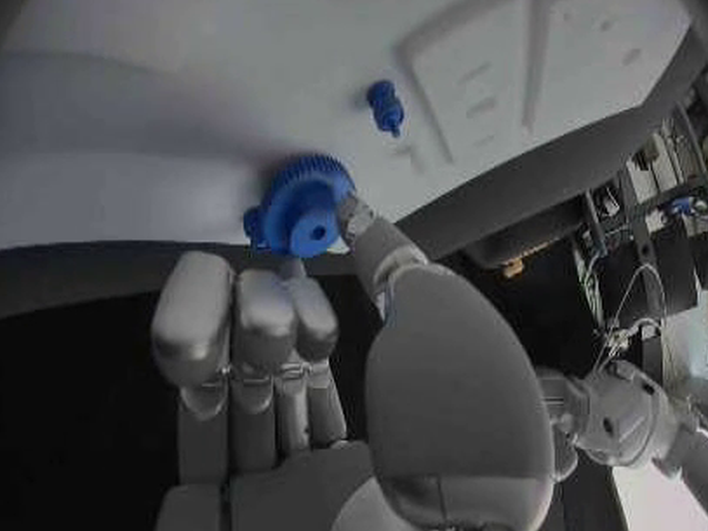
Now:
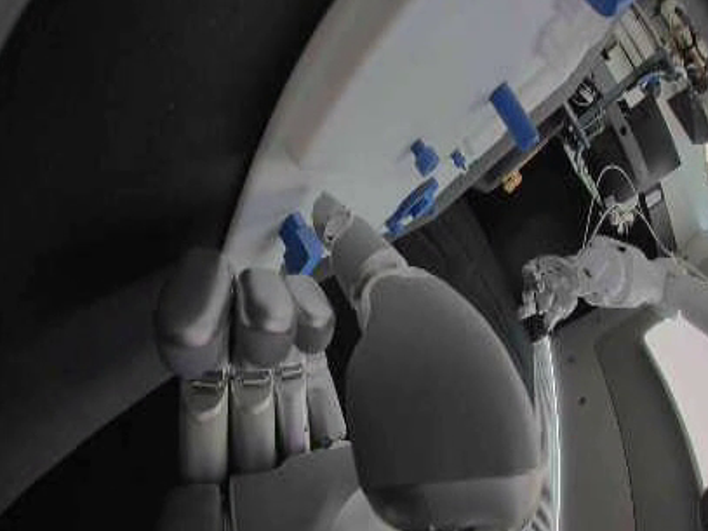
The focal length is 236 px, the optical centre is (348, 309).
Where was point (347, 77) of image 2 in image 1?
out of view
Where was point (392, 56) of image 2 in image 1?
out of view
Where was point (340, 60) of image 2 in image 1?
out of view
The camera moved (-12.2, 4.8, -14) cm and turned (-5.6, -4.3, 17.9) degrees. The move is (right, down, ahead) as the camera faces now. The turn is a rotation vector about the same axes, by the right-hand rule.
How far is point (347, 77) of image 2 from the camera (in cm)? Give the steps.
Match in image 1: out of view, so can't triangulate
Depth by eye ≈ 5.4 cm
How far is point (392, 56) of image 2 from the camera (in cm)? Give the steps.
Match in image 1: out of view, so can't triangulate
Depth by eye ≈ 5.3 cm
